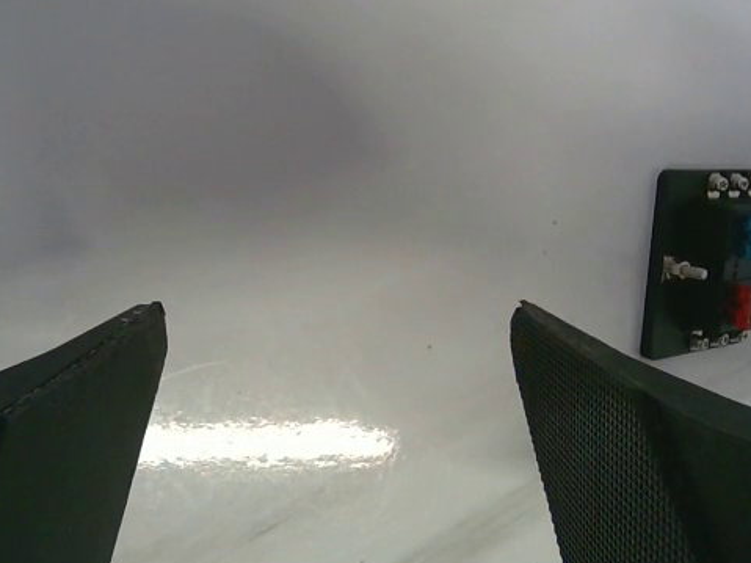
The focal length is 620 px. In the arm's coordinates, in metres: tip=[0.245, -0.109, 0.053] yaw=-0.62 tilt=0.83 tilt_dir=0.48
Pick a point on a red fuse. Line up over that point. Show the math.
Red fuse: at (742, 298)
Going straight down, the gripper lands at: (250, 274)
Gap right in the picture ≈ 0.209 m
Gap up in the picture ≈ -0.026 m
Picture right, in the arm's axes = (cos(yaw), sin(yaw)) = (cos(-0.62), sin(-0.62)) = (0.814, -0.581)
Picture up, in the arm's axes = (-sin(yaw), cos(yaw)) = (0.581, 0.814)
Move = gap right × picture right + gap up × picture up = 0.209 × (0.814, -0.581) + (-0.026) × (0.581, 0.814) = (0.155, -0.143) m
New position = tip + move = (0.245, -0.109) + (0.155, -0.143) = (0.400, -0.252) m
Distance to move = √(0.155² + (-0.143)²) = 0.211 m
Lined up already (within 0.02 m)? 0.211 ≥ 0.02, so no
